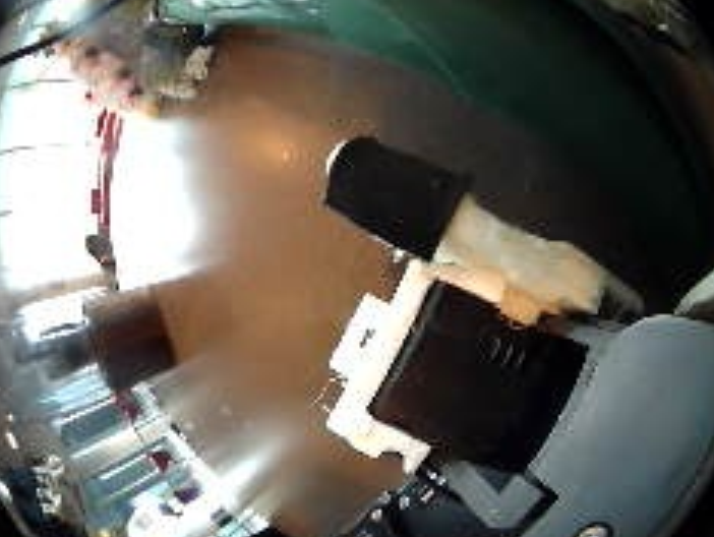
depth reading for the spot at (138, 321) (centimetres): 18.4
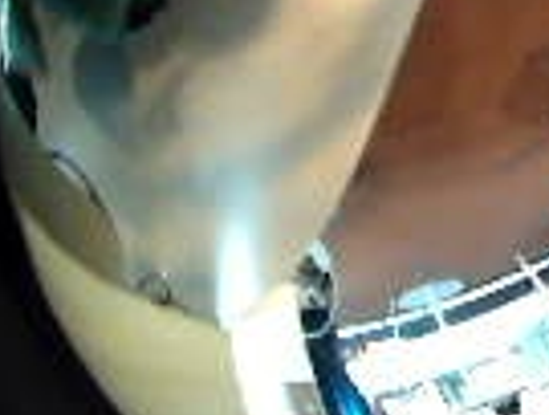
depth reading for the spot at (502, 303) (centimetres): 271.9
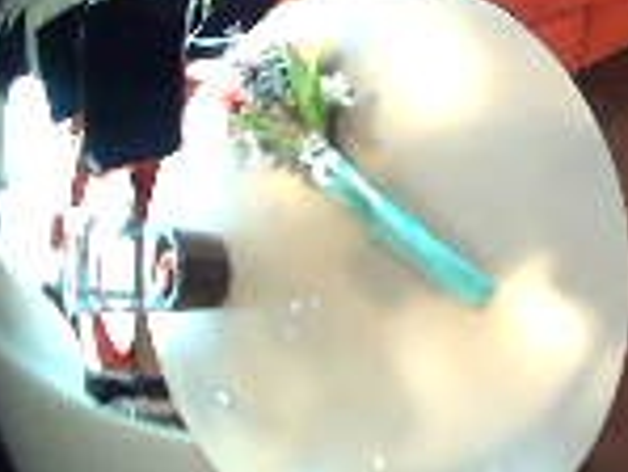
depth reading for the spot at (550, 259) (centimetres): 23.9
